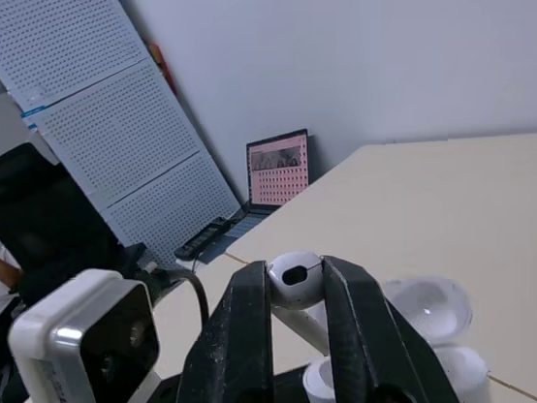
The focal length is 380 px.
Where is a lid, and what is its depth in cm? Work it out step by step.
Location: (432, 304)
Edges: (411, 279), (461, 333)
Apparent span = sqrt((461 - 411)^2 + (333 - 279)^2) = 74 px
Physical span: about 2.0 cm
Depth = focal length * physical span / apparent span = 380 * 2.0 / 74 = 10.3 cm
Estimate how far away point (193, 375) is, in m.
0.064
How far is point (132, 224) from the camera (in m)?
1.324
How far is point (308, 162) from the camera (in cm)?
94.2
